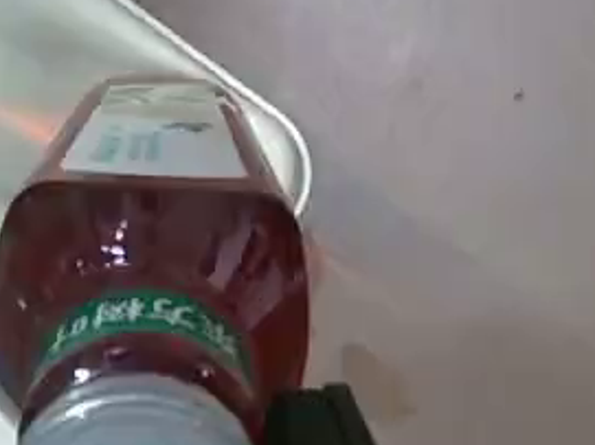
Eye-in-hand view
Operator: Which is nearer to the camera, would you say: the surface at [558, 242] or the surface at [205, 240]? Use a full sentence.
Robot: When the surface at [558, 242] and the surface at [205, 240] are compared by distance to the camera, the closer is the surface at [205, 240].
